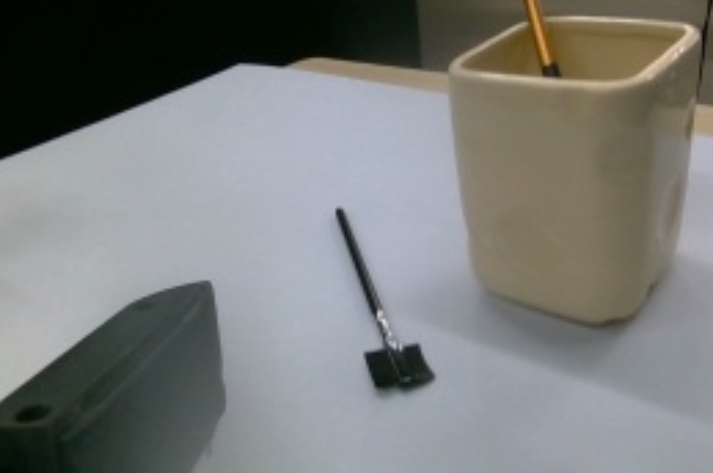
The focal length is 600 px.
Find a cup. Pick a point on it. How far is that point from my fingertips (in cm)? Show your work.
Where the fingertips would meet: at (486, 310), depth ~ 11.2 cm
Cup: at (571, 144), depth ~ 20.9 cm
Ahead = object depth - fingertip depth = 20.9 - 11.2 = 9.7 cm
Right of the fingertips ~ 3.8 cm
Down from the fingertips ~ -5.1 cm
Distance = sqrt(ahead**2 + right**2 + down**2) = sqrt(9.7**2 + 3.8**2 + (-5.1)**2) = 11.6 cm
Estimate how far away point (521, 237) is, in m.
0.25
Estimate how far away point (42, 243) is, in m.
0.40
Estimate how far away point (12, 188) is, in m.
0.48
